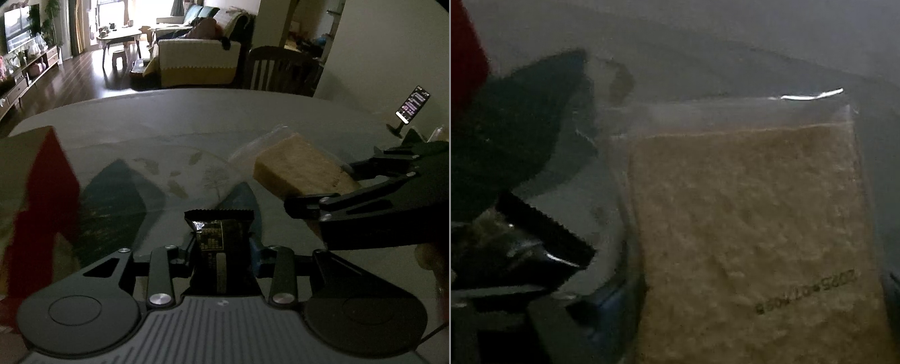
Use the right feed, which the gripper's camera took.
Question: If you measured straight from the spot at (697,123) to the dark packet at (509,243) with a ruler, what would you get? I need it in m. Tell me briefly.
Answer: Close to 0.089 meters.

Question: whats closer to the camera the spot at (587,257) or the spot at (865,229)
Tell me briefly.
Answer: The spot at (865,229) sits closer.

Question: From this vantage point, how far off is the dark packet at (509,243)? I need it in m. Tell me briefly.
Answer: The camera is 0.185 meters from the dark packet at (509,243).

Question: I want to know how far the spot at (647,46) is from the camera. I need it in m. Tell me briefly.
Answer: I'd estimate 0.359 meters.

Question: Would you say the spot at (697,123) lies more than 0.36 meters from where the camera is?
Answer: No.

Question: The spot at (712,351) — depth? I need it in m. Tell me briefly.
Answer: Estimated at 0.110 meters.

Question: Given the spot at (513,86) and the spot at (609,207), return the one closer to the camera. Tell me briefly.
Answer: The spot at (609,207) is closer to the camera.

